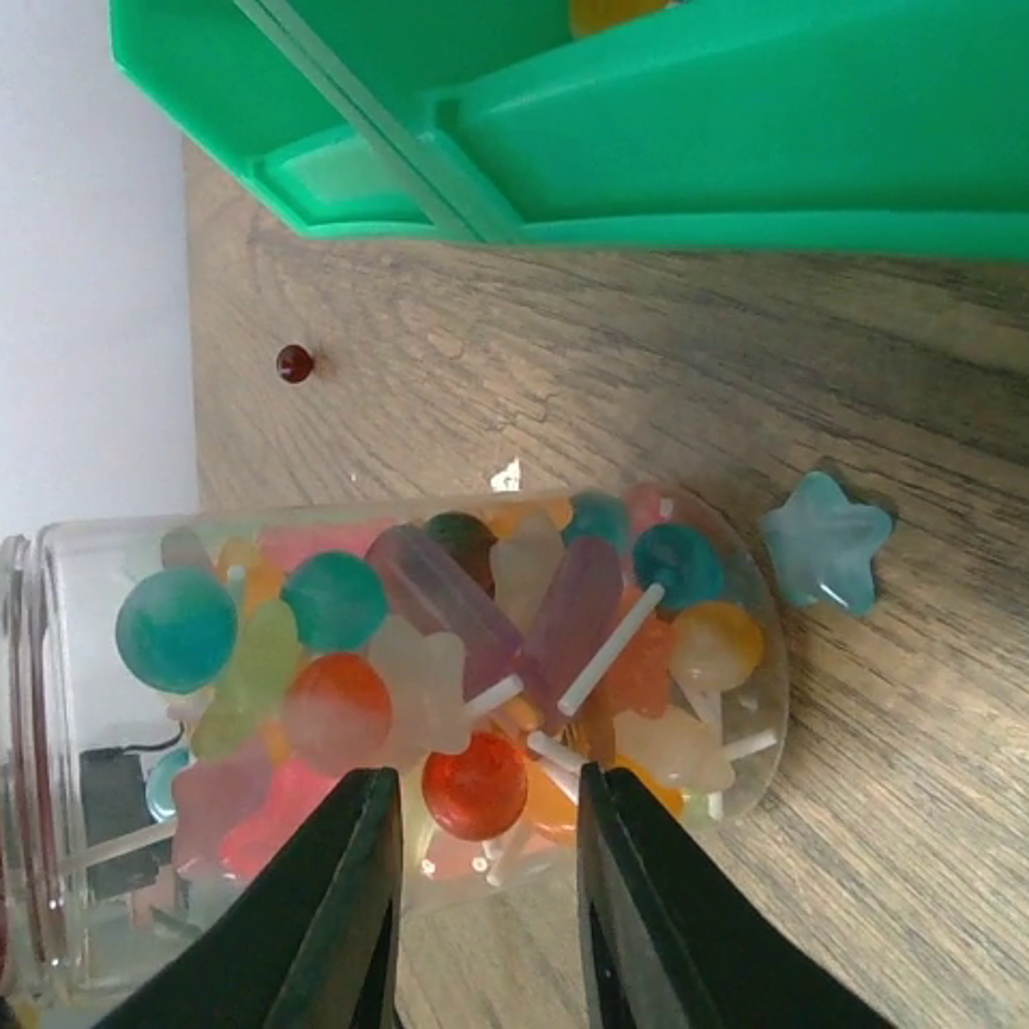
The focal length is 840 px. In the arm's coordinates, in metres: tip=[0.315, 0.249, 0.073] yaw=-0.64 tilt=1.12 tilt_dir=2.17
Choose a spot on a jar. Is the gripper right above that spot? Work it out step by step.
Jar: at (146, 695)
Spot straight below the gripper: (858, 722)
Gap right in the picture ≈ -0.022 m
Gap up in the picture ≈ 0.012 m
Picture right, in the arm's axes = (cos(yaw), sin(yaw)) = (cos(-0.64), sin(-0.64)) = (0.802, -0.597)
Picture up, in the arm's axes = (-sin(yaw), cos(yaw)) = (0.597, 0.802)
Move = gap right × picture right + gap up × picture up = -0.022 × (0.802, -0.597) + 0.012 × (0.597, 0.802) = (-0.010, 0.023) m
Target = tip + move = (0.315, 0.249) + (-0.010, 0.023) = (0.305, 0.272) m
Length of the move = √((-0.010)² + 0.023²) = 0.025 m
Lined up (within 0.02 m)? 0.025 ≥ 0.02, so no
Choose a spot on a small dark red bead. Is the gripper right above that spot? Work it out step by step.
Small dark red bead: at (294, 359)
Spot straight below the gripper: (858, 722)
Gap right in the picture ≈ -0.273 m
Gap up in the picture ≈ 0.062 m
Picture right, in the arm's axes = (cos(yaw), sin(yaw)) = (cos(-0.64), sin(-0.64)) = (0.802, -0.597)
Picture up, in the arm's axes = (-sin(yaw), cos(yaw)) = (0.597, 0.802)
Move = gap right × picture right + gap up × picture up = -0.273 × (0.802, -0.597) + 0.062 × (0.597, 0.802) = (-0.182, 0.213) m
Target = tip + move = (0.315, 0.249) + (-0.182, 0.213) = (0.133, 0.462) m
Length of the move = √((-0.182)² + 0.213²) = 0.280 m
Lined up (within 0.02 m)? 0.280 ≥ 0.02, so no
